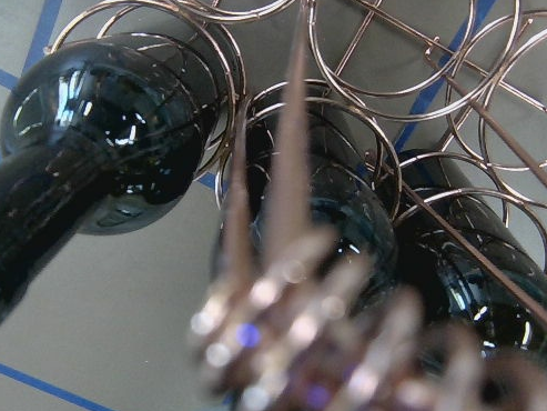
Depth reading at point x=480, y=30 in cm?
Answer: 31.4 centimetres
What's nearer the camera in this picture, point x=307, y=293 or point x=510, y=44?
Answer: point x=307, y=293
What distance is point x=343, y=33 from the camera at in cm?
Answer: 31.8 centimetres
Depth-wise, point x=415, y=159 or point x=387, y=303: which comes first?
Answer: point x=387, y=303
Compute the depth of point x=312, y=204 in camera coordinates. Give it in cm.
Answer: 18.1 centimetres
